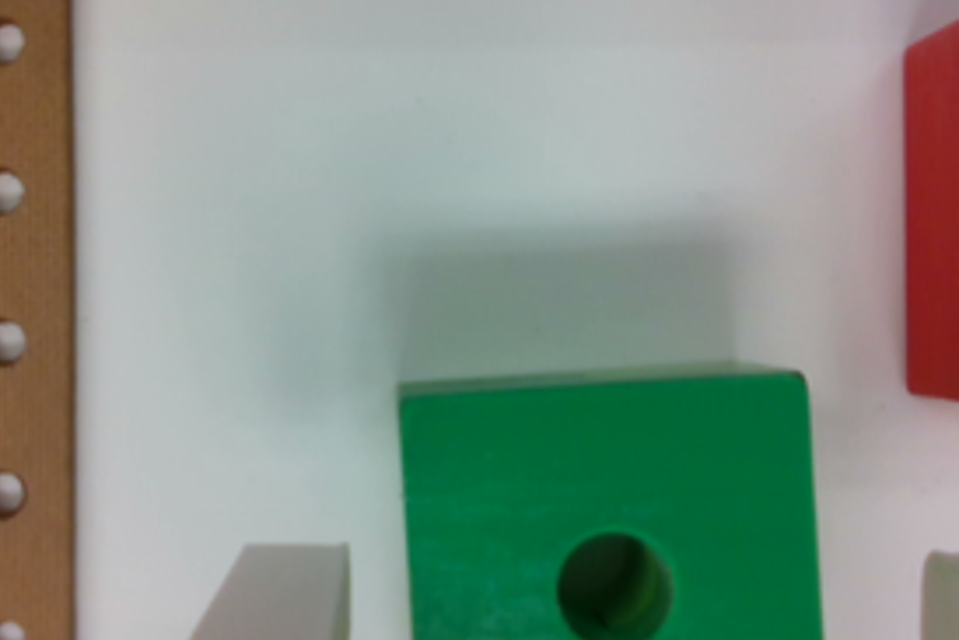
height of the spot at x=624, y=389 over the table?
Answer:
1.1 in.
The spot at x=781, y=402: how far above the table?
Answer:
1.1 in.
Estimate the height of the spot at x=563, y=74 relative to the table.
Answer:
0.0 in.
